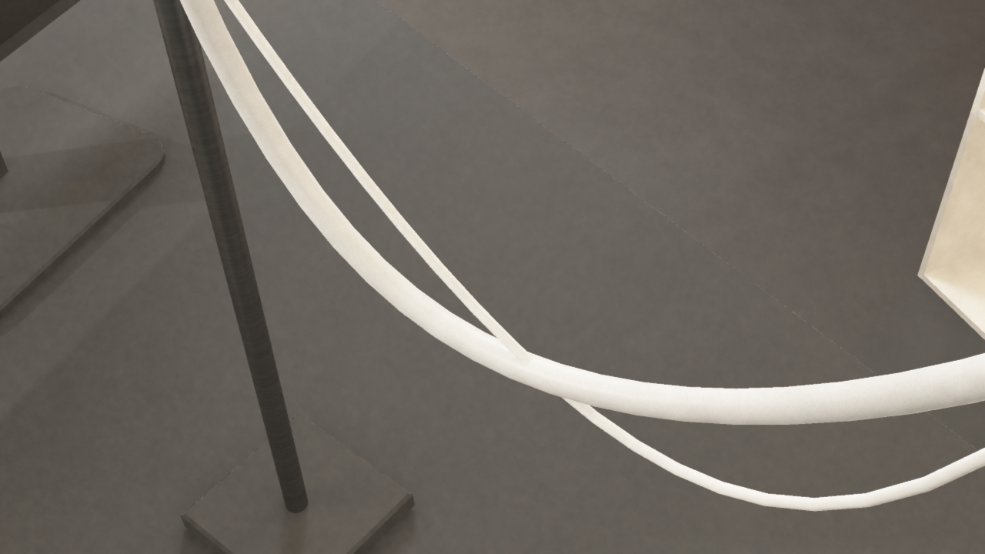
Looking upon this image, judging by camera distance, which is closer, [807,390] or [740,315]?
[807,390]

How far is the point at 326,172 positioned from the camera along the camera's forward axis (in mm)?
935

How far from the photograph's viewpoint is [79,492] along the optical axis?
29.56 inches

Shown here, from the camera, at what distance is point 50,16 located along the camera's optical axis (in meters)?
0.899

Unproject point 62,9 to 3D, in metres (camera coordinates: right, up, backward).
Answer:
(-0.306, 0.190, -0.907)

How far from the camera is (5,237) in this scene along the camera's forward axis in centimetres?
88.3

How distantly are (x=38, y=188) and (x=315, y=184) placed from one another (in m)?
0.499

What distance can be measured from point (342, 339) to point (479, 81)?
277mm

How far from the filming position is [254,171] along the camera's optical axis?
0.938 meters

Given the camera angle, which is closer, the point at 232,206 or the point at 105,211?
the point at 232,206

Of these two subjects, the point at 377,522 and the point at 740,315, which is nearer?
the point at 377,522

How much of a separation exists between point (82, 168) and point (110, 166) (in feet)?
0.066

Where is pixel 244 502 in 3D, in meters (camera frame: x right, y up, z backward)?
(-0.141, -0.128, -0.726)

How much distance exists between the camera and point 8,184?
92.0cm

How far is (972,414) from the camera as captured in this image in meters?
1.576

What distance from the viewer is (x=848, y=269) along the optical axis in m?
1.746

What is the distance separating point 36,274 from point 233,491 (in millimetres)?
240

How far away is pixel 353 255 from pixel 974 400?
9.78 inches

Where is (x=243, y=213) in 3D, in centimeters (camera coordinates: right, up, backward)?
(-17.7, 4.5, -90.8)

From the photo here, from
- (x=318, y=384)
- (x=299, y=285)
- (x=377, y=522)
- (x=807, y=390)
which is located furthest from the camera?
(x=299, y=285)

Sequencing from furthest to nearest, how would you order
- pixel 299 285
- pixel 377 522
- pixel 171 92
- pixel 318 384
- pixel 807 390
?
pixel 171 92 → pixel 299 285 → pixel 318 384 → pixel 377 522 → pixel 807 390

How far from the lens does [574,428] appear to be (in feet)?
2.539

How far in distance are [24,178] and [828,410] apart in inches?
28.49
